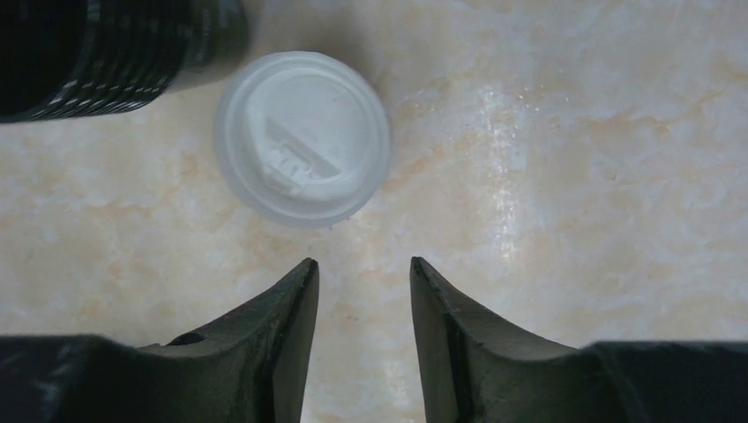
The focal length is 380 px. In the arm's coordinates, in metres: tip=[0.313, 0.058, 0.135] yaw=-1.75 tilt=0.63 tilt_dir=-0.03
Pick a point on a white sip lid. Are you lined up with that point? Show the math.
White sip lid: at (302, 125)
Going straight down, the gripper lands at: (385, 202)
Offset right in the image ≈ -0.042 m
Offset up in the image ≈ 0.051 m
Image right, in the arm's axes = (cos(yaw), sin(yaw)) = (cos(-1.75), sin(-1.75)) = (-0.178, -0.984)
Image up, in the arm's axes = (-sin(yaw), cos(yaw)) = (0.984, -0.178)
Move = offset right · image right + offset up · image up = -0.042 · (-0.178, -0.984) + 0.051 · (0.984, -0.178) = (0.058, 0.032) m
New position = tip + move = (0.313, 0.058) + (0.058, 0.032) = (0.371, 0.090) m
Distance to move = √(0.058² + 0.032²) = 0.066 m
Lined up (within 0.02 m)? 0.066 ≥ 0.02, so no
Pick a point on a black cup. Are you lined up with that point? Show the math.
Black cup: at (97, 55)
Going straight down, the gripper lands at: (385, 202)
Offset right in the image ≈ -0.075 m
Offset up in the image ≈ 0.074 m
Image right, in the arm's axes = (cos(yaw), sin(yaw)) = (cos(-1.75), sin(-1.75)) = (-0.178, -0.984)
Image up, in the arm's axes = (-sin(yaw), cos(yaw)) = (0.984, -0.178)
Move = offset right · image right + offset up · image up = -0.075 · (-0.178, -0.984) + 0.074 · (0.984, -0.178) = (0.086, 0.061) m
New position = tip + move = (0.313, 0.058) + (0.086, 0.061) = (0.399, 0.119) m
Distance to move = √(0.086² + 0.061²) = 0.105 m
Lined up (within 0.02 m)? 0.105 ≥ 0.02, so no
